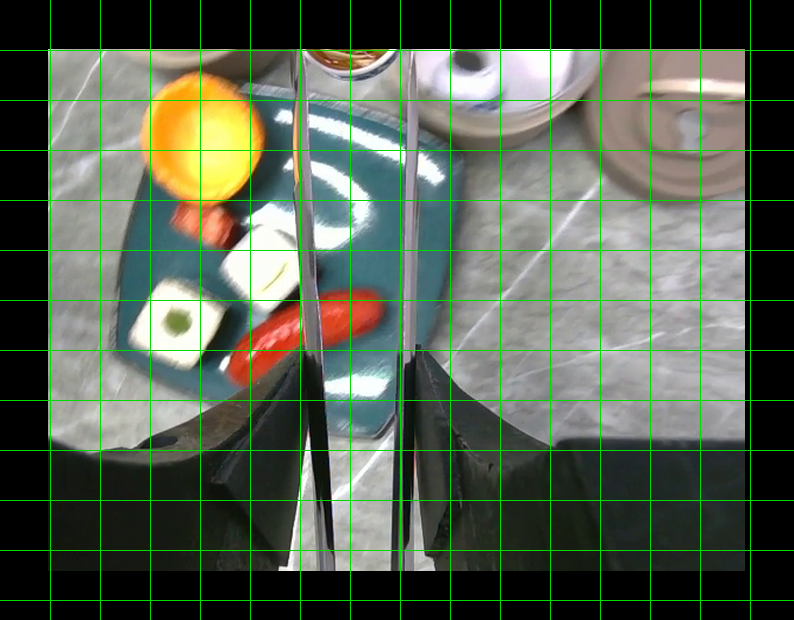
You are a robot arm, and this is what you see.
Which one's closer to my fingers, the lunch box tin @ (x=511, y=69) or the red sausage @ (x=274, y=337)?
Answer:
red sausage
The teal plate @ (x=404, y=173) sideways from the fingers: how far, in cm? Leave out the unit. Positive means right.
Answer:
1.9
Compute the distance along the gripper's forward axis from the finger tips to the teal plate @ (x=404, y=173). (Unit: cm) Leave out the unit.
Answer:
13.9
